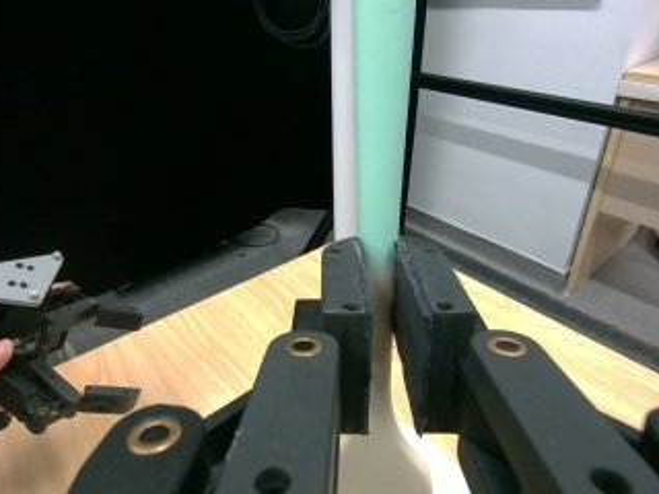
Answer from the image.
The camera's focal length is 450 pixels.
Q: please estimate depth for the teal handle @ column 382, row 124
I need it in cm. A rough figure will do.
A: 9
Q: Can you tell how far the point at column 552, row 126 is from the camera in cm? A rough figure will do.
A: 134
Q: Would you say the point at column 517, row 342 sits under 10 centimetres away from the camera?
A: Yep.
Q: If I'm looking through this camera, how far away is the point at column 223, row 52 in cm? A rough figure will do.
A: 142
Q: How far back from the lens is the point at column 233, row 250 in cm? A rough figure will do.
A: 176
